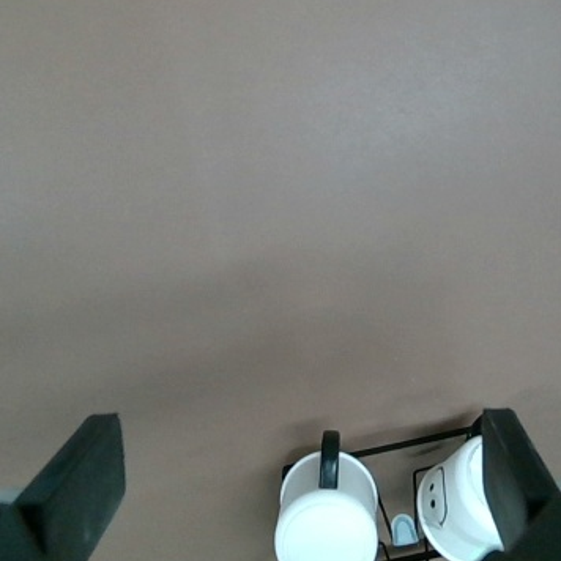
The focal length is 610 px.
Is the gripper going to be short of the cup at 325,536 even after moving 30 in in the direction it points? True or false?
False.
As viewed from the wrist camera, by how much is the cup at 325,536 above or below the gripper's line? Report lengths in inches.
Should be 10.3 in down.
